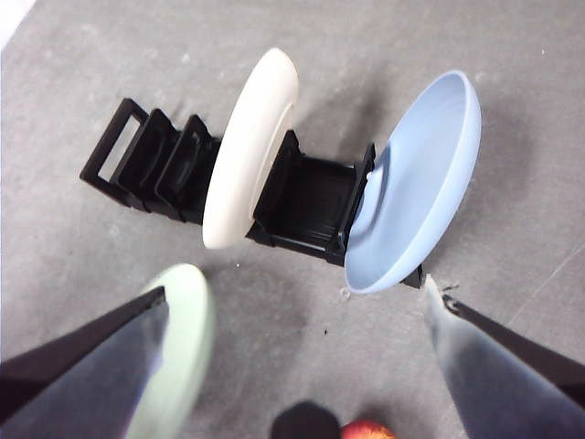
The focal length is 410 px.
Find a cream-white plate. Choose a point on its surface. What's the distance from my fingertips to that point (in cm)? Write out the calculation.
Where the fingertips would meet: pixel (299, 297), depth ≈ 13.4 cm
Cream-white plate: pixel (249, 145), depth ≈ 31.2 cm
Forward = object depth - fingertip depth = 31.2 - 13.4 = 17.8 cm
Right of the fingertips ≈ -3.8 cm
Down from the fingertips ≈ -8.1 cm
Total distance = sqrt(forward^2 + right^2 + down^2) = sqrt(17.8^2 + (-3.8)^2 + (-8.1)^2) = 19.9 cm
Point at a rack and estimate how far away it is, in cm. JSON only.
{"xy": [301, 207], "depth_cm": 47.1}
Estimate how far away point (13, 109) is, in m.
0.70
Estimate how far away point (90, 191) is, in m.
0.58
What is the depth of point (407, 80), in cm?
51.2
